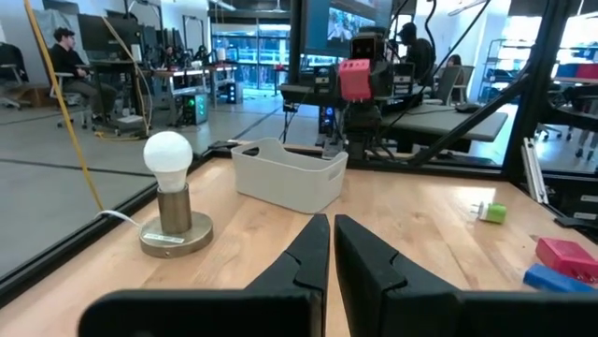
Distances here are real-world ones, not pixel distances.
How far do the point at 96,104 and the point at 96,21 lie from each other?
0.93m

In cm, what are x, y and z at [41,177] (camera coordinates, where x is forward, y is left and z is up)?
(257.6, 224.0, -5.0)

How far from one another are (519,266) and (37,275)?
60.3 cm

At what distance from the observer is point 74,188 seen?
2408mm

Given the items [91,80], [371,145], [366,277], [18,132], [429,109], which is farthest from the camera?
[18,132]

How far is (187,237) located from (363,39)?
0.45m

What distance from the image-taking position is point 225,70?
15.967 feet

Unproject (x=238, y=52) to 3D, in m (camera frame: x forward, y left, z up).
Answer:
(4.870, 1.014, 1.914)

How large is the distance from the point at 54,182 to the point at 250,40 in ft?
11.13

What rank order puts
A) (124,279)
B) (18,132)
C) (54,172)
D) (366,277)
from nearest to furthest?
(366,277) → (124,279) → (54,172) → (18,132)

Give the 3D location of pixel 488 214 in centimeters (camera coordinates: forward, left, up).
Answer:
(52.1, -32.4, -7.5)

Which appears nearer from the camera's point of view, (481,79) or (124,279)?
(124,279)

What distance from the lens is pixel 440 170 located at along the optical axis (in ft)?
2.42

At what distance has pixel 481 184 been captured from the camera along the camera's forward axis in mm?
694

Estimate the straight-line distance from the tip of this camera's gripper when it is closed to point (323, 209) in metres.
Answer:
0.44

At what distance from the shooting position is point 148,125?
12.772ft

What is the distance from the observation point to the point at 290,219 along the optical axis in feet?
1.66

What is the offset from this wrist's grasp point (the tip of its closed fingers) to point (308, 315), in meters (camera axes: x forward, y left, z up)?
(-0.074, 0.009, 0.002)

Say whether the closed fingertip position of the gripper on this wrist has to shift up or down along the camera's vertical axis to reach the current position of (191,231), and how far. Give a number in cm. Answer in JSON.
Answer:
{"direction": "down", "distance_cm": 6.5}

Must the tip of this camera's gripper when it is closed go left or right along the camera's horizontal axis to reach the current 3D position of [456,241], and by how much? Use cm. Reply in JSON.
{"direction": "right", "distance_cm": 22.8}

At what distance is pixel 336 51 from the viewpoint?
1.16 metres

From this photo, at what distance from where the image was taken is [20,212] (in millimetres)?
2019

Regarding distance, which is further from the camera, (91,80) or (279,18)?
(279,18)

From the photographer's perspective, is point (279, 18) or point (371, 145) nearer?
point (371, 145)

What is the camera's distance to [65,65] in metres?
3.49

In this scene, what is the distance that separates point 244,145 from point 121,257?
0.30 metres

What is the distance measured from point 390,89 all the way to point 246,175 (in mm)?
303
